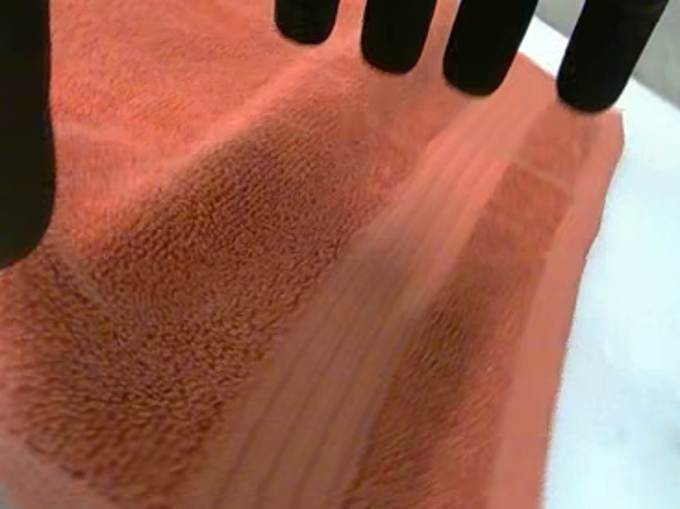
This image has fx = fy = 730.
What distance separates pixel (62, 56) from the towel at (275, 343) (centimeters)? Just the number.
12.0
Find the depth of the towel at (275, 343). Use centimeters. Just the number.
16.7
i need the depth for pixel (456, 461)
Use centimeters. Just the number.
16.8
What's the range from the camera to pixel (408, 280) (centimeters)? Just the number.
20.5
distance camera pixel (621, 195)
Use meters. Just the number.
0.355
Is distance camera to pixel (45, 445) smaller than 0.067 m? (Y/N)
N.
